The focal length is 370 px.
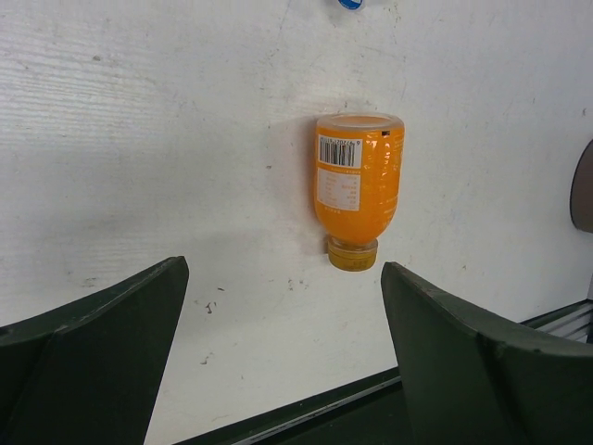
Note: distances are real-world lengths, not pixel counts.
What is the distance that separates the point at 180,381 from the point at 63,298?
104mm

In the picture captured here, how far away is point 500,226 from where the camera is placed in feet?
1.515

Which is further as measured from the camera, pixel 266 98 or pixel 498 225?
pixel 498 225

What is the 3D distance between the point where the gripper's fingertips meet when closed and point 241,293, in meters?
0.139

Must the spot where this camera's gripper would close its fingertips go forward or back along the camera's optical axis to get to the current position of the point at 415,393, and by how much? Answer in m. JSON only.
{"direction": "back", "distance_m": 0.039}

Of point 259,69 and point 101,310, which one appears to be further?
point 259,69

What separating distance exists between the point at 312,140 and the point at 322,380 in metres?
0.224

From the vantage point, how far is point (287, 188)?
0.926 ft

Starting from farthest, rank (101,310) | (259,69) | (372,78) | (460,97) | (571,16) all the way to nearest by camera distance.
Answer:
(571,16) > (460,97) > (372,78) > (259,69) > (101,310)

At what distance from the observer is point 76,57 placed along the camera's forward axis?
19.5cm

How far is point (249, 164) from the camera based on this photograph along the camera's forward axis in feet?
0.858

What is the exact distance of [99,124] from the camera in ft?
0.679

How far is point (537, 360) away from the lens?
0.057m

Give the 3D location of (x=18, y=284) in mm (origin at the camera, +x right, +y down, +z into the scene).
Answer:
(-154, 32, 202)

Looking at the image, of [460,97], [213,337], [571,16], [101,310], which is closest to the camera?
[101,310]

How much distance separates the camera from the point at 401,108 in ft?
1.080

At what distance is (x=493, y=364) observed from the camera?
0.069 meters

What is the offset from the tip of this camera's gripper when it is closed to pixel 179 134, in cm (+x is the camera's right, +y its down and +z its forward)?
(-6.8, -7.6, 8.2)

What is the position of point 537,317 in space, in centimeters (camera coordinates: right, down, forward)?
(39.6, 14.8, 58.6)

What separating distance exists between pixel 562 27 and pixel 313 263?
44.0 cm

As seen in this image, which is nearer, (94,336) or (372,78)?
(94,336)

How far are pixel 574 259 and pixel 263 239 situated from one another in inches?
23.52

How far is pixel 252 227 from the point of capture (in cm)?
27.3

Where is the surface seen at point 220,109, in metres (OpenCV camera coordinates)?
(-0.050, -0.078, 0.242)

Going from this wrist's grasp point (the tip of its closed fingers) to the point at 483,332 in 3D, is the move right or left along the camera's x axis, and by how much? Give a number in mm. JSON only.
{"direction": "right", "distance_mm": 46}

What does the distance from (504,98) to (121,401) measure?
0.465 meters

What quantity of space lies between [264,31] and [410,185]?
0.648ft
